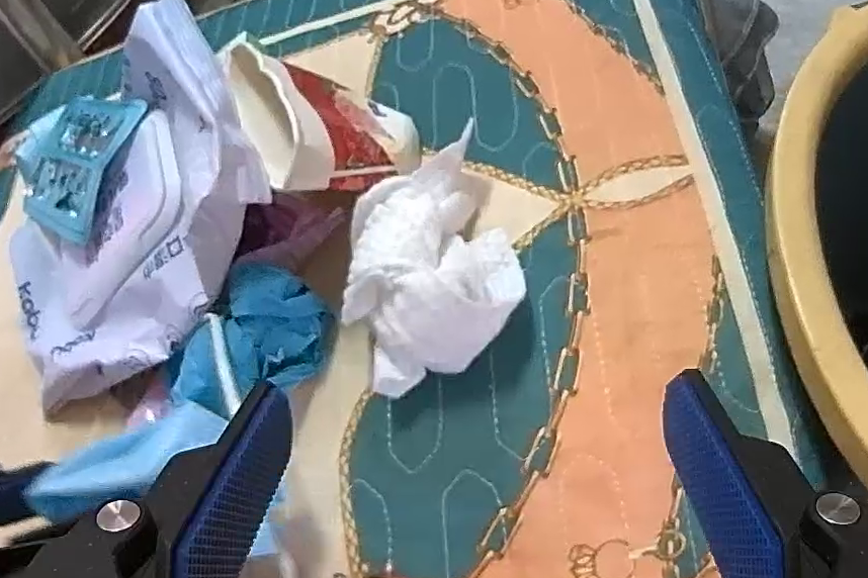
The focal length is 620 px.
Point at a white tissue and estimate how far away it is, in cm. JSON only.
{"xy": [431, 292], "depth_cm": 19.0}
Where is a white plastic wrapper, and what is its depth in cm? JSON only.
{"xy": [178, 269], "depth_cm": 20.9}
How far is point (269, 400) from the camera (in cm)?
10.4
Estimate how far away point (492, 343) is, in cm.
21.6
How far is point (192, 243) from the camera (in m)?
0.19
